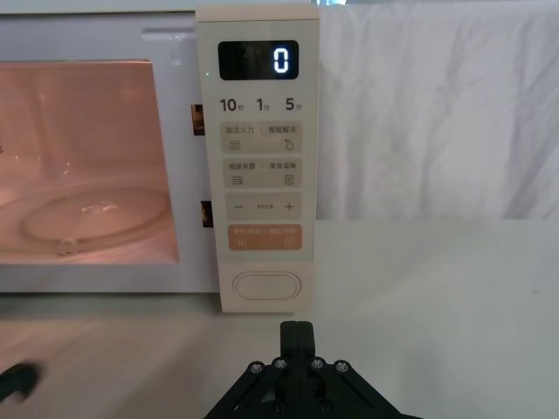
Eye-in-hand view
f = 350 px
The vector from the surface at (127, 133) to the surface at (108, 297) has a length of 11.5 inches.
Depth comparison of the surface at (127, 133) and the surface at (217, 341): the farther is the surface at (127, 133).
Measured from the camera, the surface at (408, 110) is 20.7 inches away.
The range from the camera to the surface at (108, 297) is 13.5 inches.
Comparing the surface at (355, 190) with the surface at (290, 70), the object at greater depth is the surface at (355, 190).
